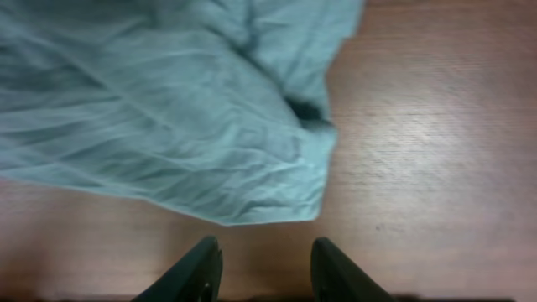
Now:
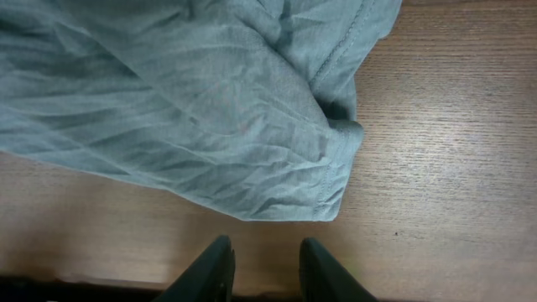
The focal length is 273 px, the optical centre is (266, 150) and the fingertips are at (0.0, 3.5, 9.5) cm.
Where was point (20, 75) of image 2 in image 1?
out of view
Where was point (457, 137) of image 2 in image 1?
[426, 130]
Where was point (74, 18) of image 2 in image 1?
[37, 30]
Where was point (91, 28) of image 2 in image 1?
[55, 40]
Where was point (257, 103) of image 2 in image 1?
[229, 108]
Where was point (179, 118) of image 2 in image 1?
[152, 127]
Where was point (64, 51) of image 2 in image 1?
[27, 64]
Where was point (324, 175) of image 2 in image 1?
[301, 175]
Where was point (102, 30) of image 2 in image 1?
[67, 41]
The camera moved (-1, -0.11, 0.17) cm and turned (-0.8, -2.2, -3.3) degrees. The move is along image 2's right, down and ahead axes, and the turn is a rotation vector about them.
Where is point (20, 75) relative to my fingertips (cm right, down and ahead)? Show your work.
In image 1: out of view, so can't triangulate
Estimated depth ≈ 18.3 cm
Right of the camera ≈ -16.7 cm
Down from the camera ≈ -5.1 cm
Offset = (right, down, depth) - fingertips = (-16.7, -5.1, 18.3) - (0.0, 3.5, 9.5) = (-16.7, -8.6, 8.8) cm
Between the fingers? no
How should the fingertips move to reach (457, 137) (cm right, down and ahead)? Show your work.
In image 1: (426, 130)
Lens distortion: small, but the shift is too small to rely on once the turn is undone
Estimated depth ≈ 19.8 cm
Right of the camera ≈ 14.1 cm
Down from the camera ≈ -0.9 cm
Offset = (right, down, depth) - fingertips = (14.1, -0.9, 19.8) - (0.0, 3.5, 9.5) = (14.1, -4.4, 10.3) cm
Between the fingers? no
